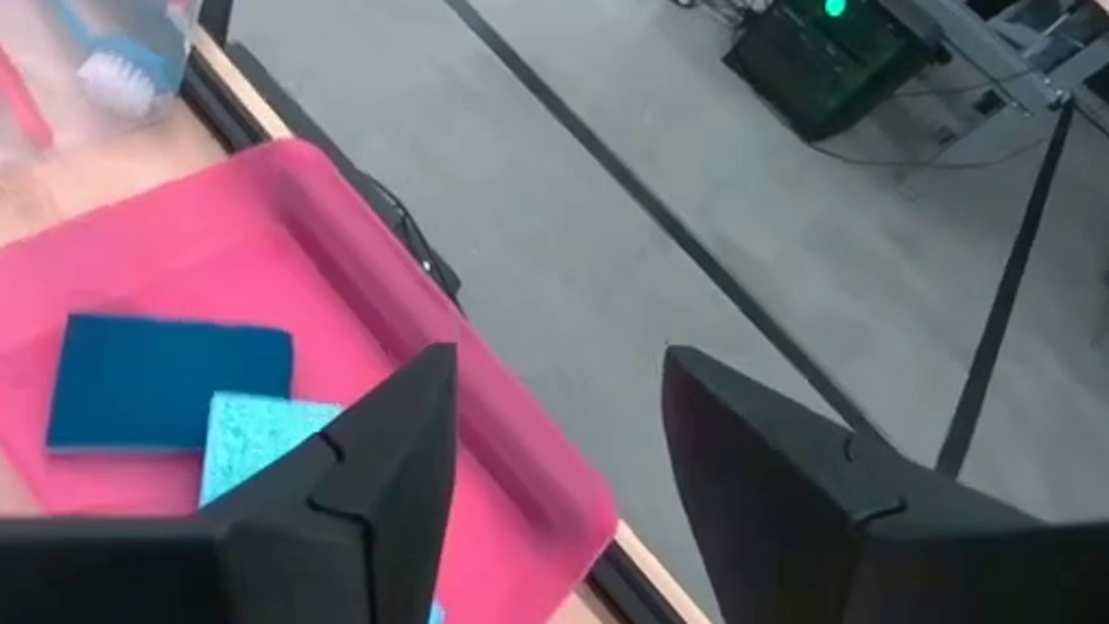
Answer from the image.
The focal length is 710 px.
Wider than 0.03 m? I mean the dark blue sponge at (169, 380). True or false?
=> True.
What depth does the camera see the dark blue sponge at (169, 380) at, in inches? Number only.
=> 13.0
